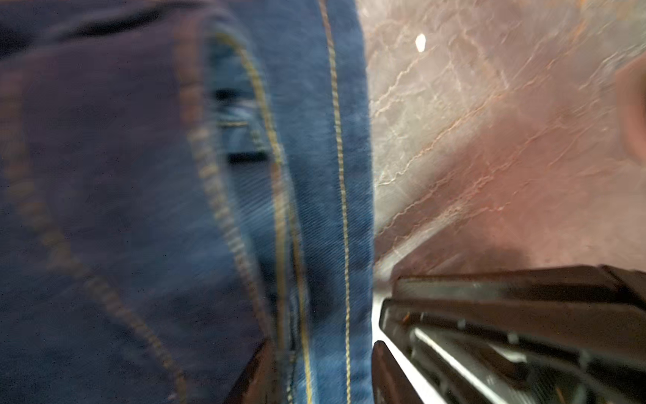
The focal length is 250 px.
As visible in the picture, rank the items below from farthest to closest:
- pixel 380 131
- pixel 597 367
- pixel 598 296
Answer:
pixel 380 131
pixel 598 296
pixel 597 367

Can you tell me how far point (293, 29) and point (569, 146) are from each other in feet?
0.51

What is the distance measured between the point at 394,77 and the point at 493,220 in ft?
0.29

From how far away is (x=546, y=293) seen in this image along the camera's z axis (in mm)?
98

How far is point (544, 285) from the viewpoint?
9.9 centimetres

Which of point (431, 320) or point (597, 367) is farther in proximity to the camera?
point (431, 320)

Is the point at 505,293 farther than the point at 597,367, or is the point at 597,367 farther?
the point at 505,293

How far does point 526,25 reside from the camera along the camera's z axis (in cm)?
13.9

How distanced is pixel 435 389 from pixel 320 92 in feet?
0.39

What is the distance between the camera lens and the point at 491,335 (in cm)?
8.1

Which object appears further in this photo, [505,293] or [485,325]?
[505,293]

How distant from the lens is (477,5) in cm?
13.7

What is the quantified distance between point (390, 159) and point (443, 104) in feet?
0.13

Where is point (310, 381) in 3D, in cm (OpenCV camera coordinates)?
(-0.6, 7.8, 11.6)

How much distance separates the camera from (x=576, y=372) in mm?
66

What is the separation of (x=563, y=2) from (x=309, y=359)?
218mm

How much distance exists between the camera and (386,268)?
0.432 ft

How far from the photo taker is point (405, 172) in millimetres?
133

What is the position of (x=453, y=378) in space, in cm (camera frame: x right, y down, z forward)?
(4.9, 6.2, 9.5)

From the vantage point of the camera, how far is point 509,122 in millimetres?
138

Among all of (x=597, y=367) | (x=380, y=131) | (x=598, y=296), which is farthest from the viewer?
(x=380, y=131)

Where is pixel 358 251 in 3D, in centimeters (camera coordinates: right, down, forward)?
(1.6, 2.2, 11.7)

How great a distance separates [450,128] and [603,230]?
0.10 meters
